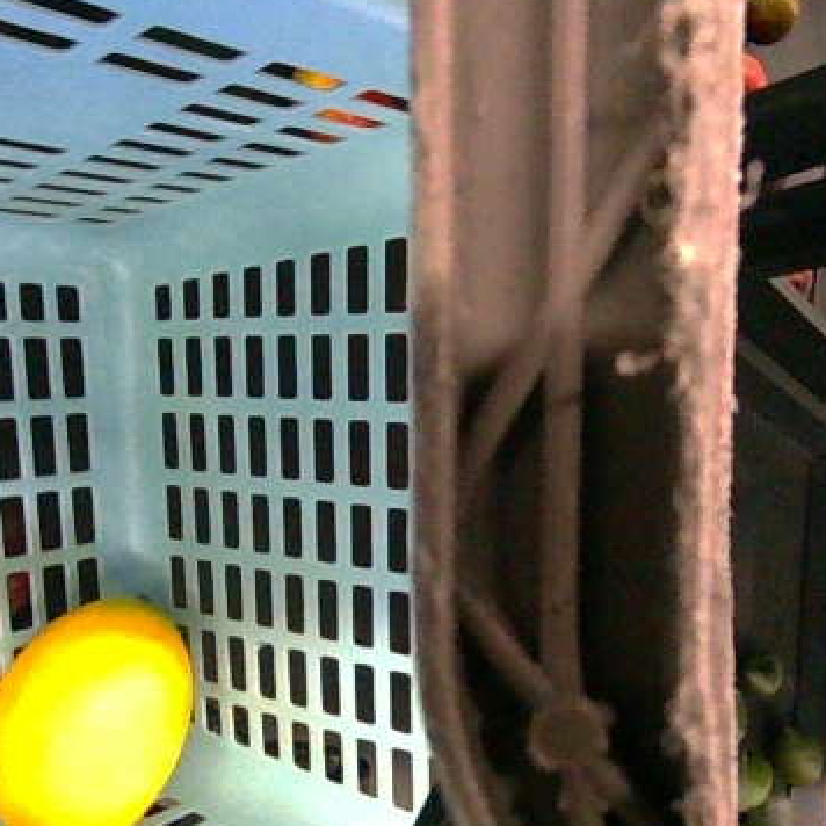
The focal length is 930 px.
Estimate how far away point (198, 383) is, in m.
0.32
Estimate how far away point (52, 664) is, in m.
0.30
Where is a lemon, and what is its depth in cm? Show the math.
Position in the image: (80, 722)
Edge pixels: (16, 656), (157, 797)
Apparent span = sqrt((157 - 16)**2 + (797 - 656)**2) = 199 px
True span ~ 6.7 cm
Depth = focal length * true span / apparent span = 930 * 6.7 / 199 = 31.3 cm
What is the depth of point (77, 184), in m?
0.26
